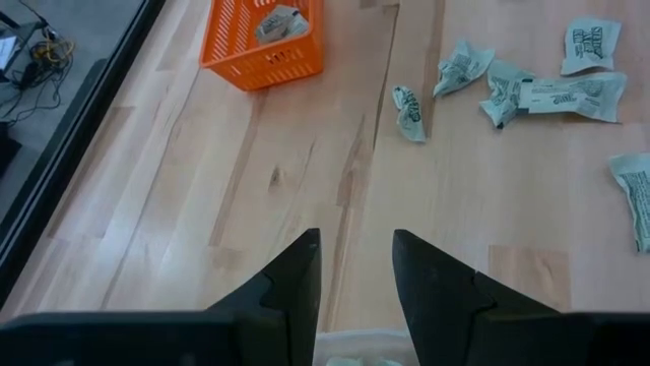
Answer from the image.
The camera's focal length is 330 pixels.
Aiming the tool tip at the pale green packet @ (x=506, y=75) without moving forward requires 0.13 metres right and 0.05 metres up.
Aiming the tool tip at the basket @ (x=256, y=65) without moving forward requires 0.08 metres left and 0.06 metres up.
Along where the gripper points, the separation between its tips and the pale green packet @ (x=506, y=75) is 0.17 metres.
In the pointing direction, the distance still to close between the jaws and the basket @ (x=256, y=65) is 0.22 metres.
